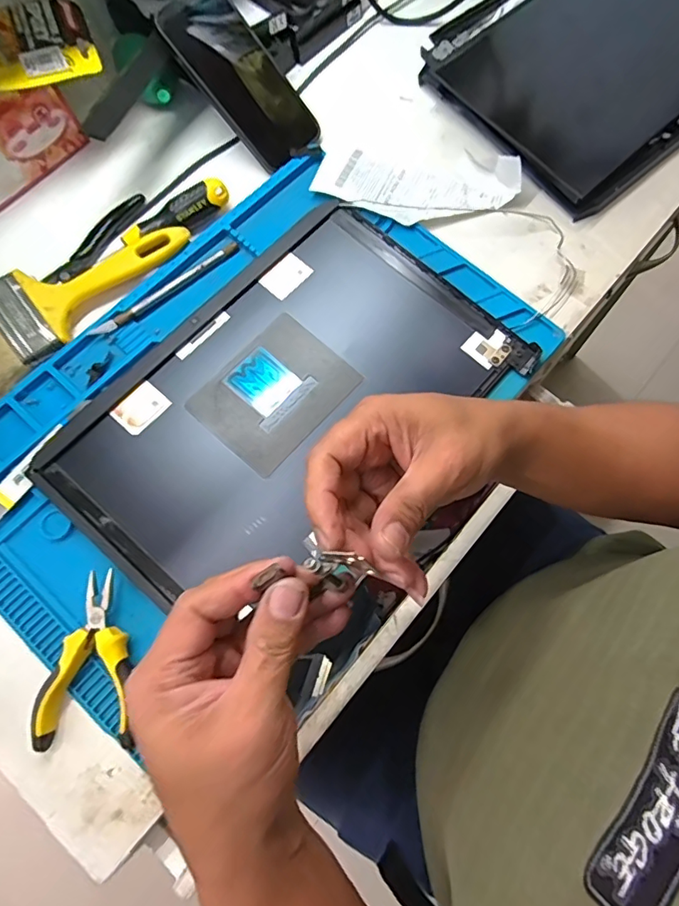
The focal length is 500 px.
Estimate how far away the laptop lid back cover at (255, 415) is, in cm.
41.7
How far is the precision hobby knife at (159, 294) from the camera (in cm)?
44.3
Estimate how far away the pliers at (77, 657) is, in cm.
35.5
